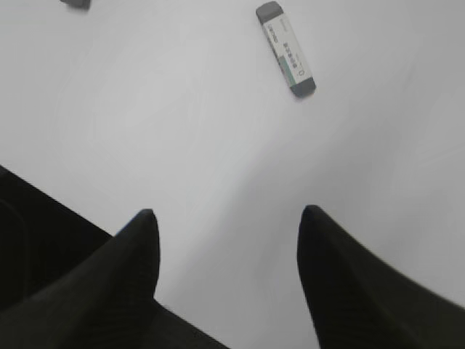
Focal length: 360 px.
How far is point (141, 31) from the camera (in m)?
0.241
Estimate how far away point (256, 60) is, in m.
0.244
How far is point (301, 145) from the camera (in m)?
0.251
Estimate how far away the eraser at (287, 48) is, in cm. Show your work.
Physical size ≈ 1.6 cm
Endpoints: (274, 54), (298, 44)
Size in the image = √((298 - 274)² + (54 - 44)²) = 26 px
Distance from the camera = focal length × physical size / size in the image = 360 × 1.6 / 26 = 22.2 cm
